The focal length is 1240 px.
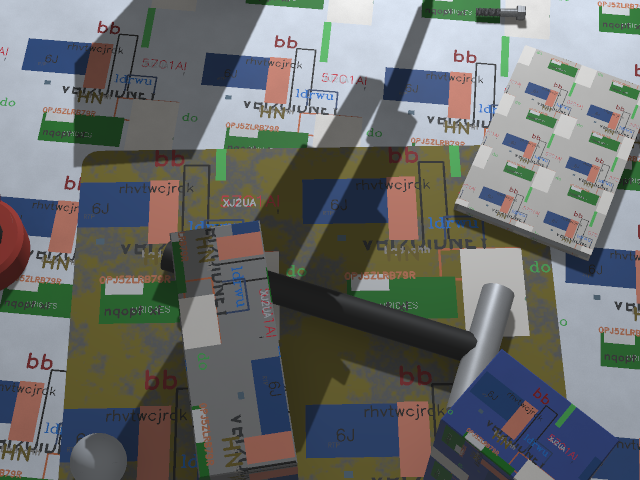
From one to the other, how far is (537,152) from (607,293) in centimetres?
13.7

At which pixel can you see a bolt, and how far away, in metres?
(503, 12), 1.138 metres

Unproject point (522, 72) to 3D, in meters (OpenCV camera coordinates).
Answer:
(0.181, -0.150, 1.106)

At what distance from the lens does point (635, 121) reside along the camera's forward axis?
3.556ft

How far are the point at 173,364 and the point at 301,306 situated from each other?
0.11 meters

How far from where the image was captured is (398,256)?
3.411ft

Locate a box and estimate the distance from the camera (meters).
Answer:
(232, 355), 0.765 meters

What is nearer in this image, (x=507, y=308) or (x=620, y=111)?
(x=507, y=308)

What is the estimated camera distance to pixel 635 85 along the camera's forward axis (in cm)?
110.0

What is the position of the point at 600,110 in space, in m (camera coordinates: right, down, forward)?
(0.247, -0.114, 1.089)

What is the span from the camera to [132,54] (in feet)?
3.70

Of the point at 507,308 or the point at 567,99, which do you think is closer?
the point at 507,308

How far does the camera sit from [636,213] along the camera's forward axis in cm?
105.8

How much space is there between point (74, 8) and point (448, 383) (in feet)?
1.62

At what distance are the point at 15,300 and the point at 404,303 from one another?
0.32 metres

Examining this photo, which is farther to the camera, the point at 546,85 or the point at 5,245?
the point at 546,85

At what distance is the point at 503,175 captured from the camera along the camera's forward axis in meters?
1.06

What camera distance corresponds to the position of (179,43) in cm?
113.4

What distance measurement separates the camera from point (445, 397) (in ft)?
3.23
